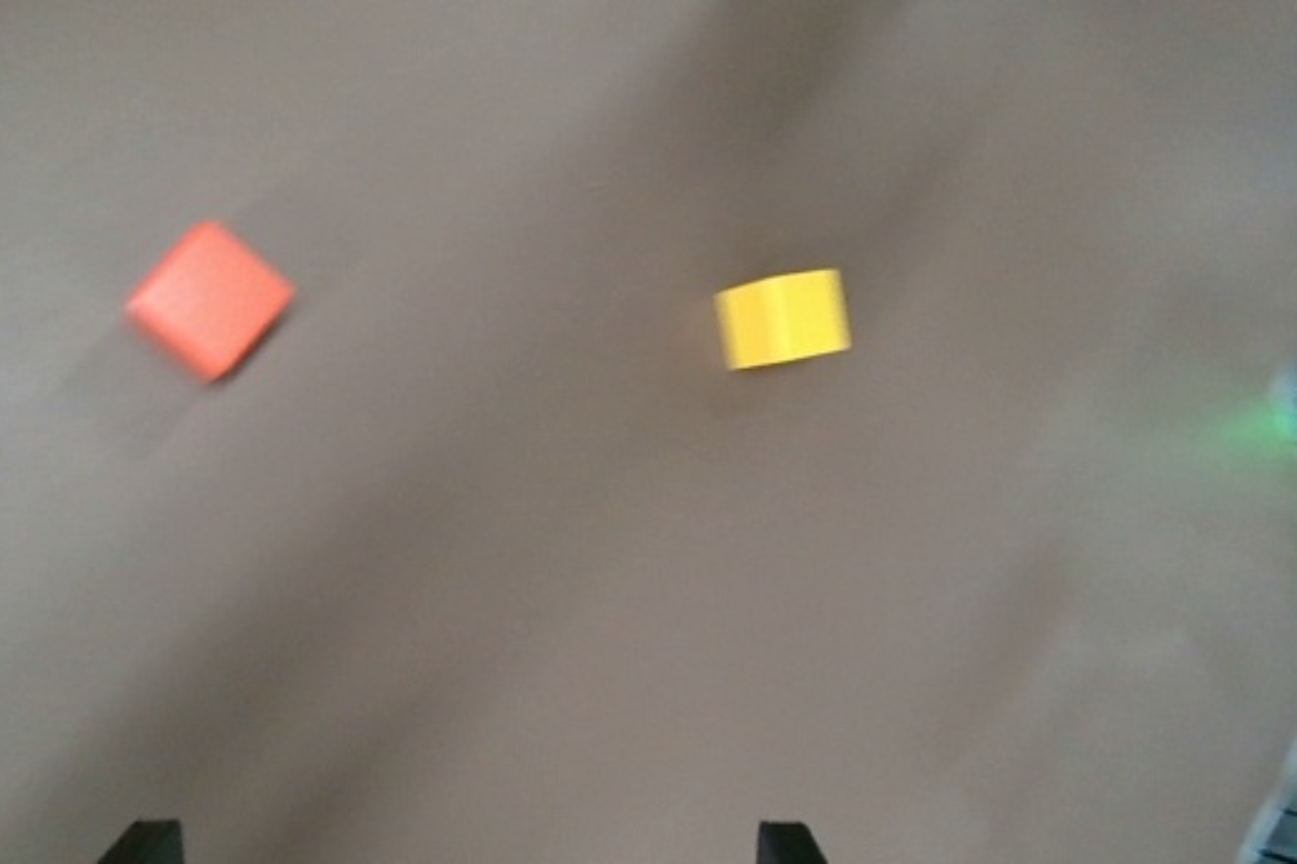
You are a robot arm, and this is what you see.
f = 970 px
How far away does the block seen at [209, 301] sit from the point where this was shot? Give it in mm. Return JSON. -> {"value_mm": 430}
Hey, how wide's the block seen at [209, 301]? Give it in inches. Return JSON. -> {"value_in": 2.0}
